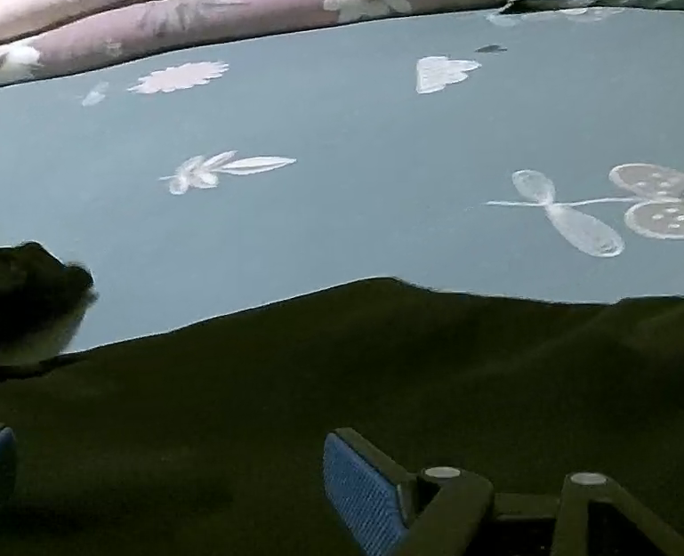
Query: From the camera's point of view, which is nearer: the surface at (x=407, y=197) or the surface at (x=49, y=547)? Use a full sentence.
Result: Depth-wise, of the surface at (x=407, y=197) and the surface at (x=49, y=547), the nearer is the surface at (x=49, y=547).
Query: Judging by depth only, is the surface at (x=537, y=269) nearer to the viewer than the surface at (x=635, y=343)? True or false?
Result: False
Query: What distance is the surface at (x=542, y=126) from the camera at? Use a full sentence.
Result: The surface at (x=542, y=126) appears at a camera distance of 548 millimeters.
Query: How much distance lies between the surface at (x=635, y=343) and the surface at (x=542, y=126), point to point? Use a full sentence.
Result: The 3D distance between the surface at (x=635, y=343) and the surface at (x=542, y=126) comes to 333 millimeters.
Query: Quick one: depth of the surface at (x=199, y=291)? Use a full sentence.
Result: As far as I can tell, the surface at (x=199, y=291) is 410 millimeters from the camera.
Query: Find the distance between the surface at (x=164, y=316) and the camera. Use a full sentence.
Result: The image puts the surface at (x=164, y=316) at a depth of 391 millimeters.
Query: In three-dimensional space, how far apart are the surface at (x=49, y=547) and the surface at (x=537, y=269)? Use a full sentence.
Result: From the surface at (x=49, y=547) to the surface at (x=537, y=269) it is 293 millimeters.
